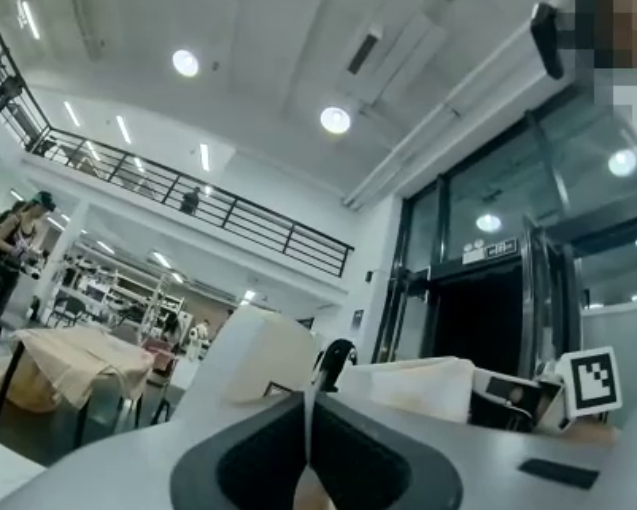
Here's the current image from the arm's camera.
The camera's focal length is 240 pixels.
(1) Work out whether the spot at pixel (181, 188) or the spot at pixel (118, 378) is the more distant one. Format: JSON
Solution: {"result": "spot at pixel (181, 188)"}
(2) What's the as-the-crow-flies distance from the spot at pixel (294, 54) to the spot at pixel (89, 199) (feet)? Roughly is fine. Format: JSON
Solution: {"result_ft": 15}
(3) camera to the spot at pixel (367, 266) distance pls
Report lengths in feet. Roughly is fine. Format: JSON
Solution: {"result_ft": 14}
